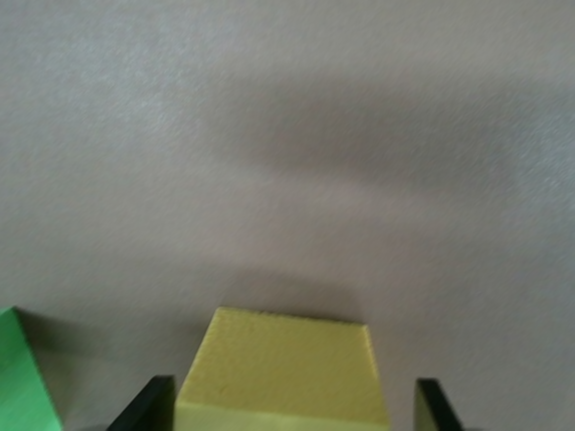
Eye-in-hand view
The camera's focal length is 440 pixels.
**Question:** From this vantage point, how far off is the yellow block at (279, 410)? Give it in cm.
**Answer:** Approximately 12.2 centimetres.

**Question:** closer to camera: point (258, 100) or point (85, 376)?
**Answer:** Should be point (258, 100).

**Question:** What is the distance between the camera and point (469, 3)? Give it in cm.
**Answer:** The camera is 14.7 centimetres from point (469, 3).

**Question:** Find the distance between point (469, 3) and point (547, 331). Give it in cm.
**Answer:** About 13.1 centimetres apart.

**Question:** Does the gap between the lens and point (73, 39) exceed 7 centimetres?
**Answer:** yes

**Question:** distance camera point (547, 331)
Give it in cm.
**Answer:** Around 17.4 centimetres.

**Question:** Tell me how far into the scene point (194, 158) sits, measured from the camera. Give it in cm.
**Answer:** It's about 16.5 centimetres away.

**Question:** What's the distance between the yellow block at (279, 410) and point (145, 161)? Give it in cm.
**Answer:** roughly 9.9 centimetres

